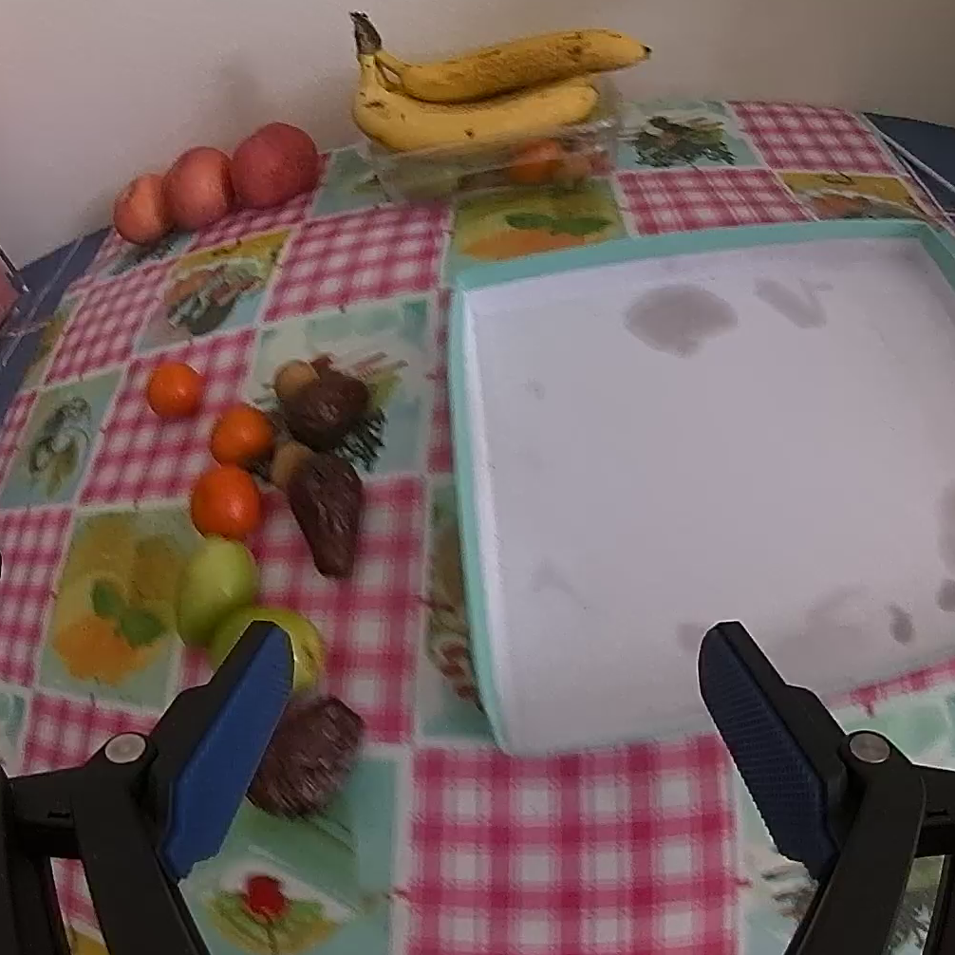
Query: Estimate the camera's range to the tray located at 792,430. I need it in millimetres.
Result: 243 mm
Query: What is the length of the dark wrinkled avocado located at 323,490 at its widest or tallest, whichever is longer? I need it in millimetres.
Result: 52 mm
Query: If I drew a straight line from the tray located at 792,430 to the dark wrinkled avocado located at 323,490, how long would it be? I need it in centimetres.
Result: 21.4 cm
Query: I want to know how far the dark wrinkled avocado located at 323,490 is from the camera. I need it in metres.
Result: 0.248 m
